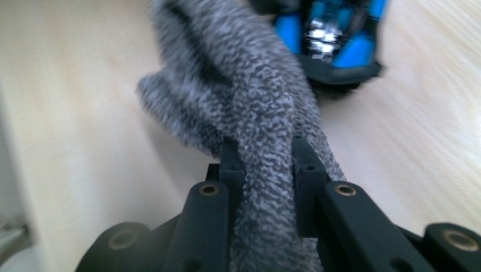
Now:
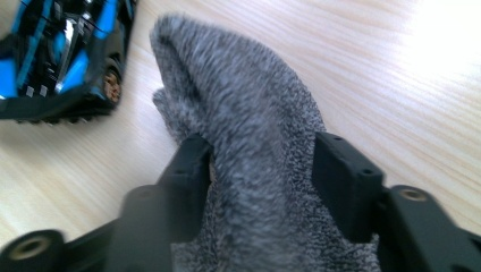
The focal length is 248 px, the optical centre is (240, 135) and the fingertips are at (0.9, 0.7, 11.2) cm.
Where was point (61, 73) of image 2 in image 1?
[345, 46]
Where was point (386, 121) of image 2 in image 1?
out of view
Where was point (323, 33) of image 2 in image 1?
out of view
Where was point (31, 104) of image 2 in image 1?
[317, 68]
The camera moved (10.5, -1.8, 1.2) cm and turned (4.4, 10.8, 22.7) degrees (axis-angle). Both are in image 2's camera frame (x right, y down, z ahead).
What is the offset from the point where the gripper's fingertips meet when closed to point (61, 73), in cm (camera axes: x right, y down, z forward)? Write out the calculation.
Match in image 1: (345, 46)
Lens distortion: small
With the camera's turn undone = (345, 46) rotated by (-4.4, -10.8, -22.7) degrees = (257, 48)
Disparity in x = 257 - 61 = 196 px
Pixels from centre = 257 - 240 = 17 px
Depth = (focal length · move right - pixels from centre · move ahead) / disparity = (248 · 10.5 - 17 · 1.2) / 196 = (2604 - 20.4) / 196 = 2583.6 / 196 = 13.2 cm
Right of the camera = (x - centre x) · depth / focal length = (61 - 240) · 13.2 / 248 = -9.5 cm
Down from the camera = (y - centre y) · depth / focal length = (73 - 135) · 13.2 / 248 = -3.3 cm
Offset = (right, down, depth) - fingertips = (-9.5, -3.3, 13.2) - (0.9, 0.7, 11.2) = (-10.4, -4.0, 2.0) cm
Between the fingers? no
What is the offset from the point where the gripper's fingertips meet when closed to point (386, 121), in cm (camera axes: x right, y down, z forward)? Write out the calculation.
Match in image 1: out of view, so can't triangulate
Depth by eye ≈ 15.2 cm
Right of the camera ≈ 9.1 cm
Down from the camera ≈ -0.9 cm
Offset = (right, down, depth) - fingertips = (9.1, -0.9, 15.2) - (0.9, 0.7, 11.2) = (8.2, -1.6, 4.0) cm
Between the fingers? no
